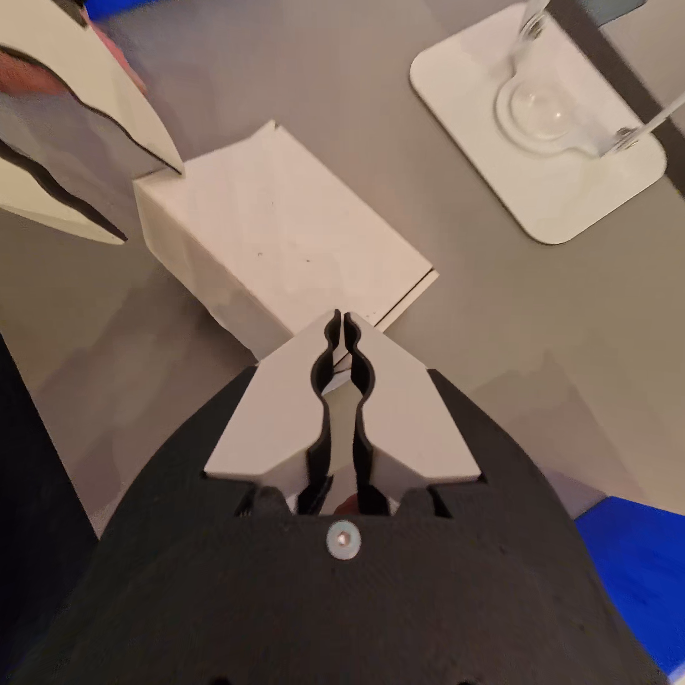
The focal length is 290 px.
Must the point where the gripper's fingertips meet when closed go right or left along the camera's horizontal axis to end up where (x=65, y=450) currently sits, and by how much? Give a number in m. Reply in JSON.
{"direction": "left", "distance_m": 0.202}

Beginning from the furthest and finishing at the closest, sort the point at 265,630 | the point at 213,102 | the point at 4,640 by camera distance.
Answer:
the point at 213,102 → the point at 4,640 → the point at 265,630

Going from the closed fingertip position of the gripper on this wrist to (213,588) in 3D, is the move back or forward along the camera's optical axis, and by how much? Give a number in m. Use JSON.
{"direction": "back", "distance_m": 0.109}

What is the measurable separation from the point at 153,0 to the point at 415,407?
0.44 meters

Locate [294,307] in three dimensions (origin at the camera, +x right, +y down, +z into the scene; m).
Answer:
(-0.026, -0.018, 0.152)

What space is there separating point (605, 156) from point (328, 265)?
29.6 cm

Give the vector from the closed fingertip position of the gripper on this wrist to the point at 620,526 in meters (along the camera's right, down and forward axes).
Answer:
(0.189, 0.140, 0.043)

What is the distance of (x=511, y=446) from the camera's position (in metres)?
0.07

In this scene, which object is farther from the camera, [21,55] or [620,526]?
[620,526]

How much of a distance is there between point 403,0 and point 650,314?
386 millimetres

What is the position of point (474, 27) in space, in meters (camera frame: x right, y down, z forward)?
(0.131, -0.313, 0.286)

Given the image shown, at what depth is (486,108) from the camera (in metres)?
0.27

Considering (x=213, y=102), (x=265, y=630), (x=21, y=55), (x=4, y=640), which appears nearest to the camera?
(x=265, y=630)

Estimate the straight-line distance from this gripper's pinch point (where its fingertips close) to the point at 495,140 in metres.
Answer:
0.25

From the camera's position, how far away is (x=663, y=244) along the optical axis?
0.27 metres

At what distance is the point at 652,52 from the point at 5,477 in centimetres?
69.0

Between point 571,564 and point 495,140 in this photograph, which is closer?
point 571,564

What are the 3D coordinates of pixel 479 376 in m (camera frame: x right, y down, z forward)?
(0.113, 0.028, 0.237)

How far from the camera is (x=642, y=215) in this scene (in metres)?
0.27

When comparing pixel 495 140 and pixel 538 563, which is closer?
pixel 538 563

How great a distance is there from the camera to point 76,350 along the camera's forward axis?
220 mm

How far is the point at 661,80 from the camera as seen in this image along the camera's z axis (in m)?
0.29

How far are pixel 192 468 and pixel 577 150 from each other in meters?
0.39

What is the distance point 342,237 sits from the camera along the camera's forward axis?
0.585 feet

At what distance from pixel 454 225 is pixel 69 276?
0.32 metres

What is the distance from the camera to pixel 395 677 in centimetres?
3.7

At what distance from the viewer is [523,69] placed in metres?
0.28
